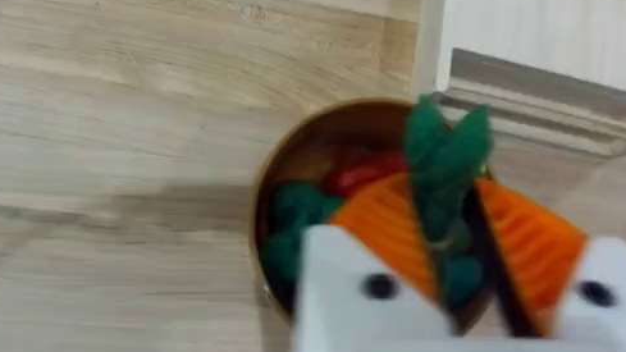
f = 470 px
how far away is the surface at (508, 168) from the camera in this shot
14.4 inches

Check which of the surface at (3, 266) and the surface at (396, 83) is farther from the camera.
The surface at (396, 83)

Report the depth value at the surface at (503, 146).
14.5 inches

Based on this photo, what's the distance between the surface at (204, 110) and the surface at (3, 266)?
6.2 inches

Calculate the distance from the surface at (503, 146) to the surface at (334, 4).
6.9 inches

